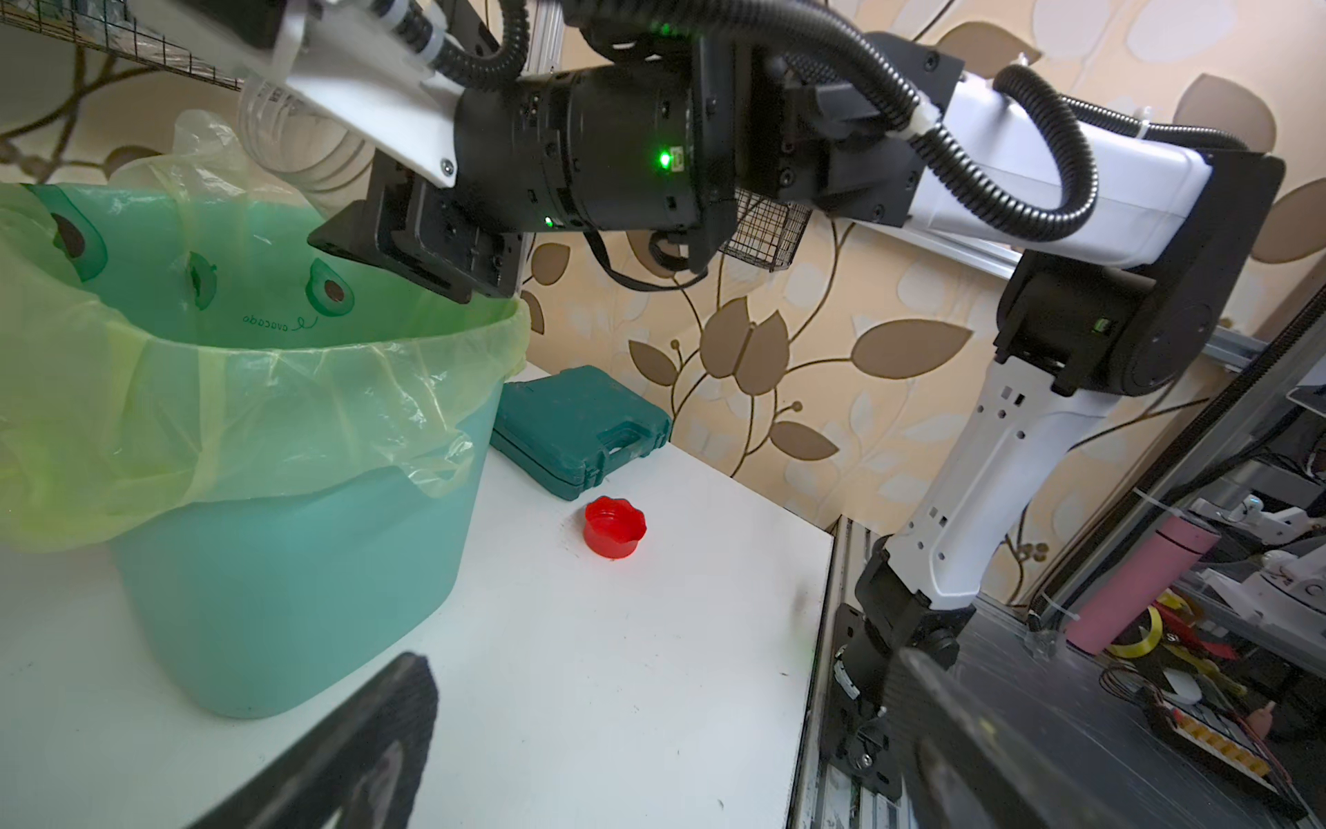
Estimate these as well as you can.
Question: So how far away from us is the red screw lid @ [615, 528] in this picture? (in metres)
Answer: about 0.545 m

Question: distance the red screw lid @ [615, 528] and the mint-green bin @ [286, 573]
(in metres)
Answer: about 0.336 m

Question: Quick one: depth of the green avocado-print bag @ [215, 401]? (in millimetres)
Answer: about 180 mm

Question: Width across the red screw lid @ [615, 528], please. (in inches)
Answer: about 2.8 in

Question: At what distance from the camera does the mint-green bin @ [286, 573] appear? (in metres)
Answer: about 0.246 m

